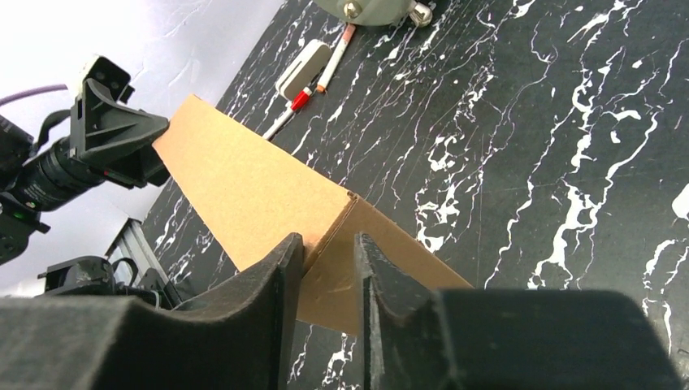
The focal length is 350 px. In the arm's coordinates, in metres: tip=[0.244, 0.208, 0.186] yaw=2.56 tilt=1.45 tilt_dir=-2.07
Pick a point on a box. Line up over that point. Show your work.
Box: pixel (259, 197)
Where the gripper would land: (326, 240)
Error right in the picture ≈ -0.042 m
Error up in the picture ≈ 0.035 m
Picture right, in the arm's axes = (cos(yaw), sin(yaw)) = (cos(2.56), sin(2.56)) = (-0.836, 0.549)
Picture up, in the arm's axes = (-sin(yaw), cos(yaw)) = (-0.549, -0.836)
Move = error right * picture right + error up * picture up = -0.042 * (-0.836, 0.549) + 0.035 * (-0.549, -0.836) = (0.016, -0.052) m
Target = tip + move = (0.244, 0.208) + (0.016, -0.052) = (0.260, 0.156) m
Length of the move = sqrt(0.016^2 + (-0.052)^2) = 0.054 m
Lined up before the move (within 0.02 m)? 0.054 >= 0.02, so no
